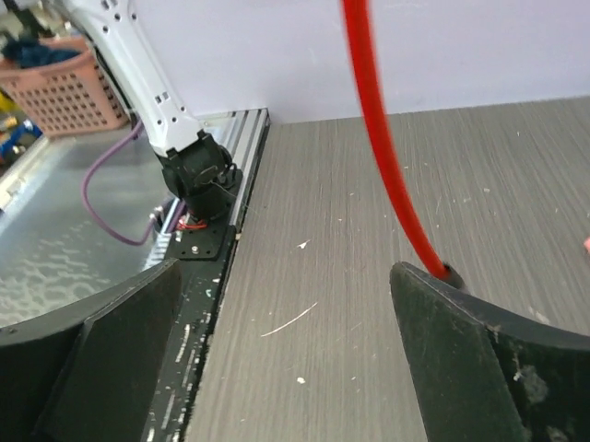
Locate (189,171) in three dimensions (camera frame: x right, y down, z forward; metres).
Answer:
(-0.136, -0.072, 0.489)

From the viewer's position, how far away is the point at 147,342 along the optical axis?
11.6cm

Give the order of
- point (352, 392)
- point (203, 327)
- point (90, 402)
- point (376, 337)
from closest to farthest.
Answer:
point (90, 402) → point (352, 392) → point (376, 337) → point (203, 327)

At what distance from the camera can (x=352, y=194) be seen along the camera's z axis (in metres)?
0.574

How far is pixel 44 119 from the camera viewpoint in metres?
0.847

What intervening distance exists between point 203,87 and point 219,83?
39mm

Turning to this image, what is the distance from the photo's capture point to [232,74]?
747 mm

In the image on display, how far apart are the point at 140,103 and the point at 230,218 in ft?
0.711

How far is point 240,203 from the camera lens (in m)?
0.603

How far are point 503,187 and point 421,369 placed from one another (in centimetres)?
50.1

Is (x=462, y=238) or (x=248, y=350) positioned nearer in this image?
(x=248, y=350)

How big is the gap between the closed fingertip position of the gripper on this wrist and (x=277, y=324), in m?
0.315

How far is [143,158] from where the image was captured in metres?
0.755

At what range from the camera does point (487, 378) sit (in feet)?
0.255

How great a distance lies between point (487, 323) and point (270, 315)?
39.0 centimetres

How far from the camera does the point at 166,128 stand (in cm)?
45.6

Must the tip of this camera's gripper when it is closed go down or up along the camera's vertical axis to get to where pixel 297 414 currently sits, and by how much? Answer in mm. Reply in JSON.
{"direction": "down", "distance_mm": 178}

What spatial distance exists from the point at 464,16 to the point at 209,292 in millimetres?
620

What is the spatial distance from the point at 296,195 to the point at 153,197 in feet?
0.880

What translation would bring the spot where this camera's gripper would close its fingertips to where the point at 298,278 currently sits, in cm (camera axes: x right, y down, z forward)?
(1.3, 5.4, 33.6)

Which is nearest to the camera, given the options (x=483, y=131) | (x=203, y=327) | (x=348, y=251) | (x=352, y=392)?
(x=352, y=392)

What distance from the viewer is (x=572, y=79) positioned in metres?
0.671

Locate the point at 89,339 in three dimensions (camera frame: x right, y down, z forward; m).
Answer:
(-0.046, 0.026, 0.083)

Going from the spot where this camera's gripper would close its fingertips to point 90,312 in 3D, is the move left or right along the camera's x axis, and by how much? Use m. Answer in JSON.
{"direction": "left", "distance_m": 0.047}

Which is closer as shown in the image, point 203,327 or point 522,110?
point 203,327

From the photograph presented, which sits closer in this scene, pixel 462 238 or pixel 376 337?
pixel 376 337

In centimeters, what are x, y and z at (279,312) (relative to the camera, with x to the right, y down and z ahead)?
(-1.3, 11.0, 45.6)
